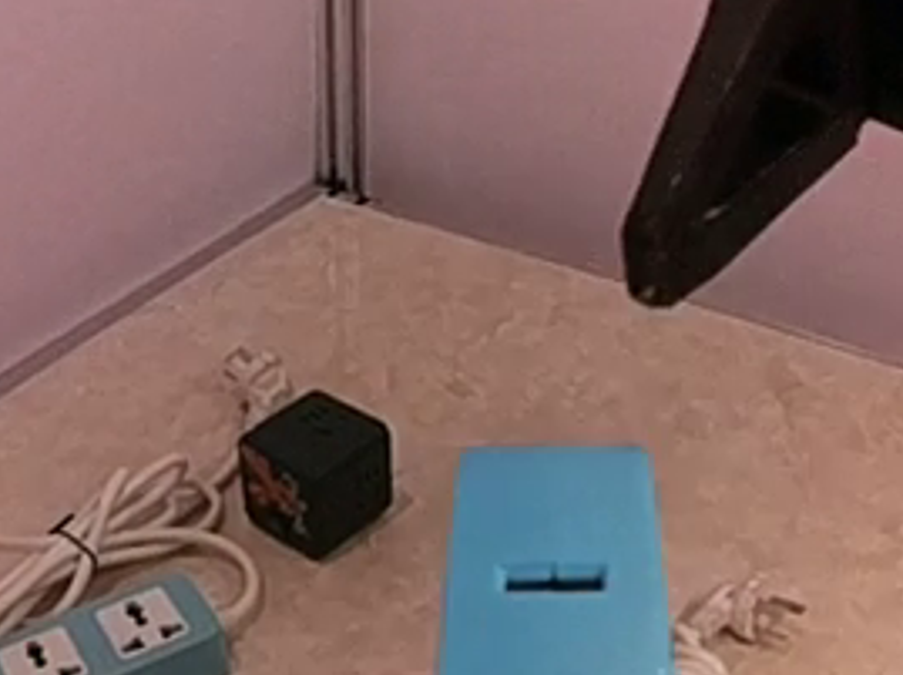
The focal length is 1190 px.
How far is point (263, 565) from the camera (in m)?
0.58
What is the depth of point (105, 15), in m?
0.71
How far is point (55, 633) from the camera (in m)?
0.49
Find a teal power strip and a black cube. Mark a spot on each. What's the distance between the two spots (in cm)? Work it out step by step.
Teal power strip: pixel (142, 649), depth ≈ 48.5 cm
Black cube: pixel (320, 455), depth ≈ 56.4 cm
Gap across the image ≈ 10.4 cm
Depth gap = 56.4 - 48.5 = 7.9 cm
Total distance = √(gap across the image² + depth gap²) = √(10.4² + 7.9²) = 13.1 cm
